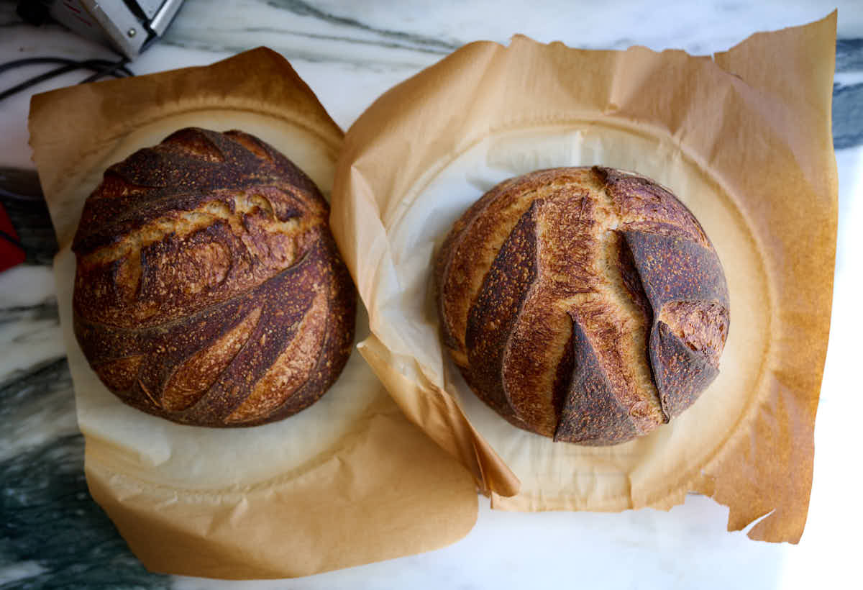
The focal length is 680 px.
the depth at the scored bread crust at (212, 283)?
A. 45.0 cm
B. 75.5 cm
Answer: A
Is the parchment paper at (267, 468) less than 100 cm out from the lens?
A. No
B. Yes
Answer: B
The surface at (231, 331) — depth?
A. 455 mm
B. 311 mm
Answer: A
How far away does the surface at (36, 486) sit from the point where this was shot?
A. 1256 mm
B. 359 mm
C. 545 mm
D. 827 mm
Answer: C
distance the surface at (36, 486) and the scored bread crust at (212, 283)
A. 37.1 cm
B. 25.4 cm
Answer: B
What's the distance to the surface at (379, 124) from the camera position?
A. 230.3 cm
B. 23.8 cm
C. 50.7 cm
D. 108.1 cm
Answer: C
